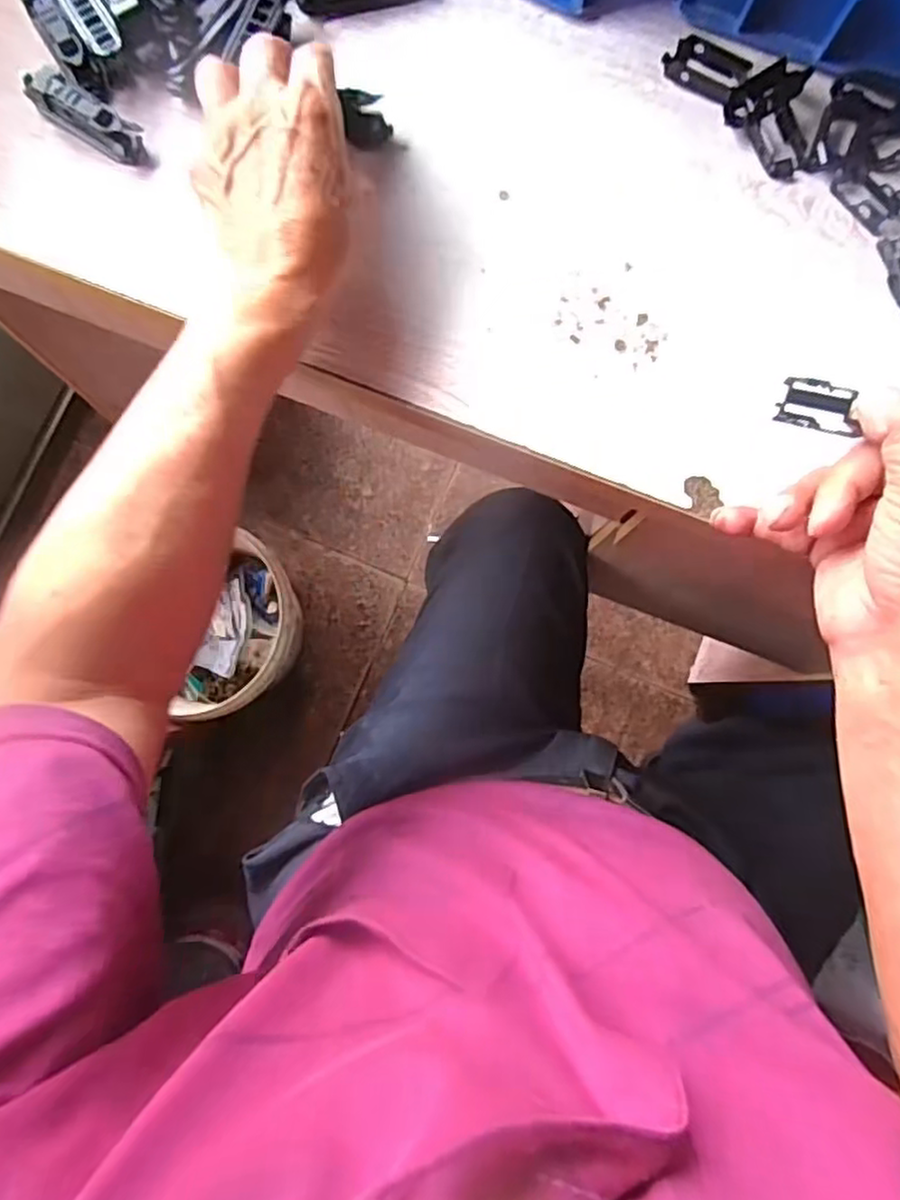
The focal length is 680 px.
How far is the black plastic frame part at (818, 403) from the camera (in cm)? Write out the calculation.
Opposite edges: (774, 414), (861, 434)
Actual span ≈ 4.0 cm
Span in pixels = √((861 - 774)² + (434 - 414)²) = 89 px
Depth = focal length · actual span / span in pixels = 680 · 4.0 / 89 = 30.6 cm
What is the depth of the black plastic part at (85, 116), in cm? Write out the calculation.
Opposite edges: (24, 74), (149, 162)
Actual span ≈ 8.7 cm
Span in pixels = √((149 - 24)² + (162 - 74)²) = 153 px
Depth = focal length · actual span / span in pixels = 680 · 8.7 / 153 = 38.7 cm
